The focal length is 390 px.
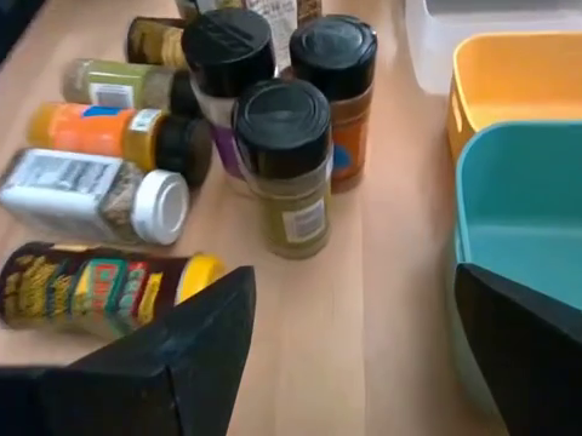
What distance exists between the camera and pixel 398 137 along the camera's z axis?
0.30 m

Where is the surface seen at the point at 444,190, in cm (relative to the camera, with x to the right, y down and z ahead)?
(10.7, -1.9, 26.8)

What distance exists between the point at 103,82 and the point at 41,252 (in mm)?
136

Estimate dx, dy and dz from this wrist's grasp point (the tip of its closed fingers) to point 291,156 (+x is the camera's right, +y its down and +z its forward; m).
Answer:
(-0.017, -0.045, 0.057)

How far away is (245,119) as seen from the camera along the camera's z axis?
170 millimetres

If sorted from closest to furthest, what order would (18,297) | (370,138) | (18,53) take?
(18,297) → (370,138) → (18,53)

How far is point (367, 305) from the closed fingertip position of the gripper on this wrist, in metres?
0.13

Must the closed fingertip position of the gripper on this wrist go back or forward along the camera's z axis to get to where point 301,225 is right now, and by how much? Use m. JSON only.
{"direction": "forward", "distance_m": 0.106}

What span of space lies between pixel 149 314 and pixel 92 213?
7.9cm

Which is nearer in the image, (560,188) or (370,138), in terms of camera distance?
(560,188)

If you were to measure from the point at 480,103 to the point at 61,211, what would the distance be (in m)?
0.30

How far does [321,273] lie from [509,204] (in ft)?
0.40

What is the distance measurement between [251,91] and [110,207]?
11.6 cm

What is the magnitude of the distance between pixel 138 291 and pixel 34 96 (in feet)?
0.84

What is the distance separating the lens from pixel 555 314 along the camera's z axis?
0.232 feet

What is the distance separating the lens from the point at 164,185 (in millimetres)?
240

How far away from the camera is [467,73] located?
10.61 inches

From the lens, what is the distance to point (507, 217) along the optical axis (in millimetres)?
238

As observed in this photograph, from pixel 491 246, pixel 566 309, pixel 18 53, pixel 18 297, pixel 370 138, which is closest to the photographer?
pixel 566 309

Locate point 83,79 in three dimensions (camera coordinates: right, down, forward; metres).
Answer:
(-0.149, -0.100, 0.291)

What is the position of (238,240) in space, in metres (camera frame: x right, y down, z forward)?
(-0.034, 0.015, 0.262)

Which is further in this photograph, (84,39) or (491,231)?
(84,39)

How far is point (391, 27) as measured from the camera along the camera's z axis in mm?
366

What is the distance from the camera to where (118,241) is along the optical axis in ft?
0.85

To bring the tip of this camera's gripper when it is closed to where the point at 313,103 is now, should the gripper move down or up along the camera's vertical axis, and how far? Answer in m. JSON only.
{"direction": "up", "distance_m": 0.069}

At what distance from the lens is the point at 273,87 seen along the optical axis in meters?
0.18

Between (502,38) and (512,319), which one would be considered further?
(502,38)
